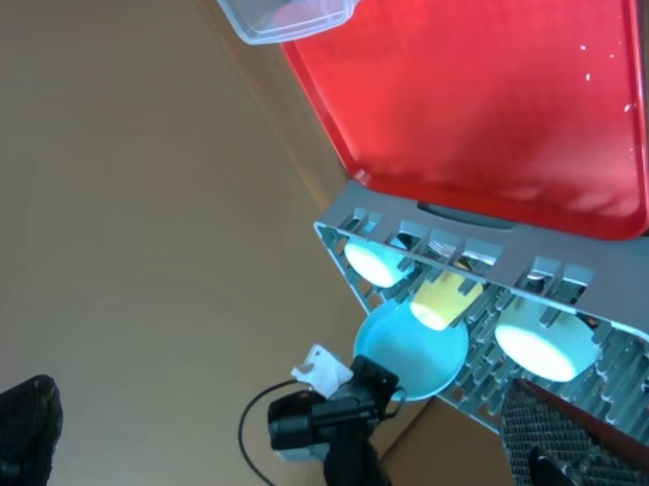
Q: Robot, how far are your fingertips from the red tray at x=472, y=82? In inches, please. Tell me briefly.
A: Looks like 17.5 in.
